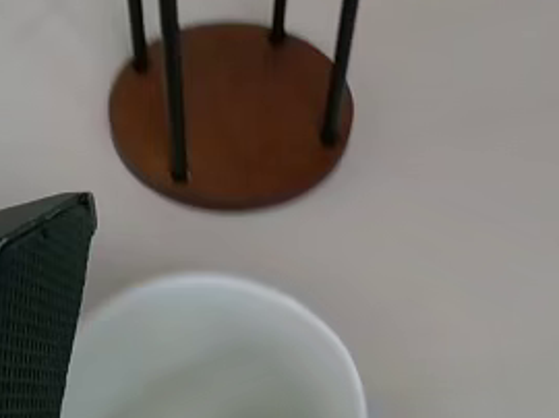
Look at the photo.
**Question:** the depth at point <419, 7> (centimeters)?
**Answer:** approximately 41.1 cm

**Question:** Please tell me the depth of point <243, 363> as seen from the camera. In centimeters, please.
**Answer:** approximately 22.1 cm

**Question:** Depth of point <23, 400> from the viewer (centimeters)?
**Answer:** approximately 8.0 cm

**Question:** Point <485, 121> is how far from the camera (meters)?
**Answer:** approximately 0.367 m

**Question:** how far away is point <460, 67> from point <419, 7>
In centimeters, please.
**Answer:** approximately 4.5 cm

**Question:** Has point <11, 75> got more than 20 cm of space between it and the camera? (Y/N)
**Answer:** Y

